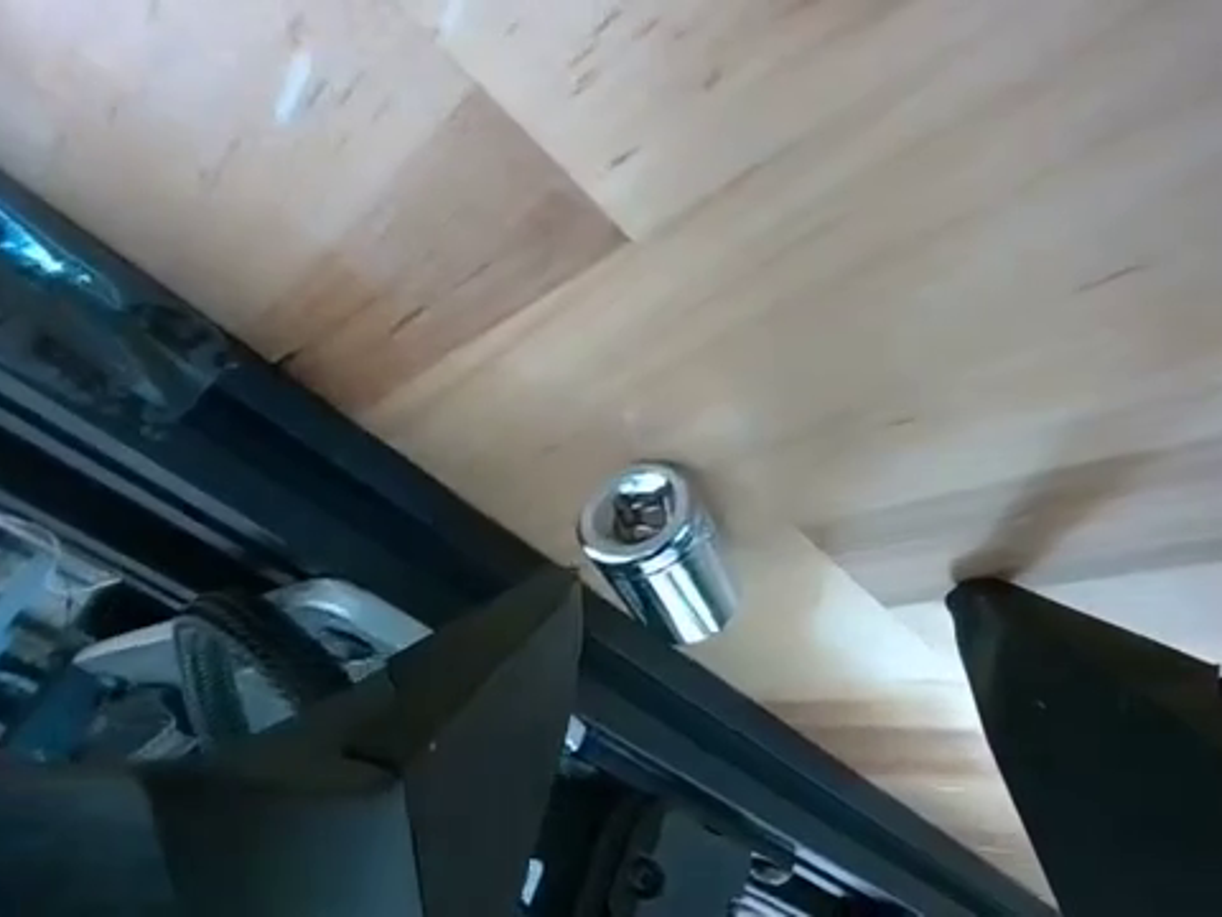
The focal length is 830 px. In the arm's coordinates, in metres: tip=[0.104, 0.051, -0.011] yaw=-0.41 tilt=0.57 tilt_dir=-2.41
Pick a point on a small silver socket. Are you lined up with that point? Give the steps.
Small silver socket: at (653, 541)
Going straight down, the gripper lands at: (781, 585)
Offset right in the image: about -0.014 m
Offset up in the image: about 0.018 m
Image right, in the arm's axes = (cos(yaw), sin(yaw)) = (cos(-0.41), sin(-0.41)) = (0.917, -0.399)
Image up, in the arm's axes = (-sin(yaw), cos(yaw)) = (0.399, 0.917)
Move = offset right * image right + offset up * image up = -0.014 * (0.917, -0.399) + 0.018 * (0.399, 0.917) = (-0.006, 0.022) m
Target = tip + move = (0.104, 0.051) + (-0.006, 0.022) = (0.098, 0.073) m
Distance to move = sqrt((-0.006)^2 + 0.022^2) = 0.023 m
Lined up (within 0.02 m)? 0.023 >= 0.02, so no
